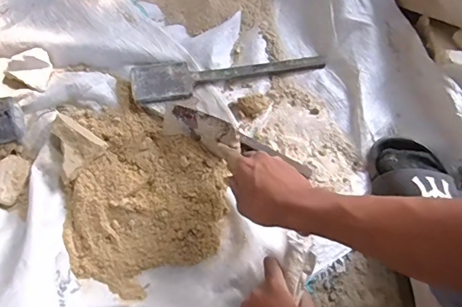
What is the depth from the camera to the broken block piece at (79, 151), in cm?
64.0
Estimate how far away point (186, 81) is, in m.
0.68
